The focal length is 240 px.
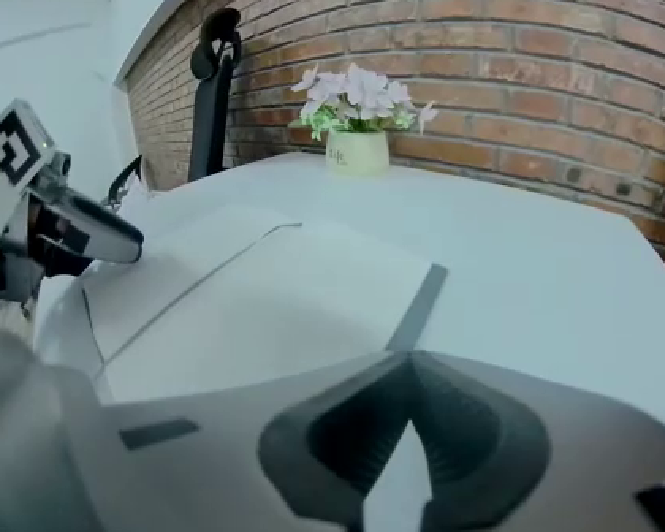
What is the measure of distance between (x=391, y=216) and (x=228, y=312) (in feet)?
0.660

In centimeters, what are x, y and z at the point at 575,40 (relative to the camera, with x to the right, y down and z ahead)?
(37.2, -37.8, 14.7)

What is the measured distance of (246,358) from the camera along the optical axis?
5.97 inches

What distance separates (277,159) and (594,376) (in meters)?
0.684

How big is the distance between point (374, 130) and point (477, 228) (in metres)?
0.267

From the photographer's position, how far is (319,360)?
0.144m

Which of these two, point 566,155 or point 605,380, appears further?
point 566,155

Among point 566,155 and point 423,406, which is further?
point 566,155

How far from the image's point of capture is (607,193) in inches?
9.36

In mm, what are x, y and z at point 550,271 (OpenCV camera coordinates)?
(195, 12, 159)

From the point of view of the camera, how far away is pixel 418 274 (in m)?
0.188

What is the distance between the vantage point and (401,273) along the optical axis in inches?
7.65

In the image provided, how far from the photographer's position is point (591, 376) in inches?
3.33

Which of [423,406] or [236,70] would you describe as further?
[236,70]

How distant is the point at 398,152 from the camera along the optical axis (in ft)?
1.632

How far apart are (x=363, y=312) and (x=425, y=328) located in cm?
4.4

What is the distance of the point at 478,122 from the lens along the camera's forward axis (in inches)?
13.68

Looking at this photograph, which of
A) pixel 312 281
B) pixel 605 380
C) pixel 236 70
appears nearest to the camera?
pixel 605 380

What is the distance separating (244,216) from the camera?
321mm

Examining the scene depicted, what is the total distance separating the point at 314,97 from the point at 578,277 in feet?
1.461

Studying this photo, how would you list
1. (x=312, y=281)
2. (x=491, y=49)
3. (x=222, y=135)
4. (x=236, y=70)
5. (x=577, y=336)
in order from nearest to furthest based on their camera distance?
(x=577, y=336) → (x=312, y=281) → (x=491, y=49) → (x=222, y=135) → (x=236, y=70)

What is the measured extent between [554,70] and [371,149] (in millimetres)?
373

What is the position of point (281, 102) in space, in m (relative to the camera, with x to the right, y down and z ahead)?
(-0.184, -0.484, 0.647)
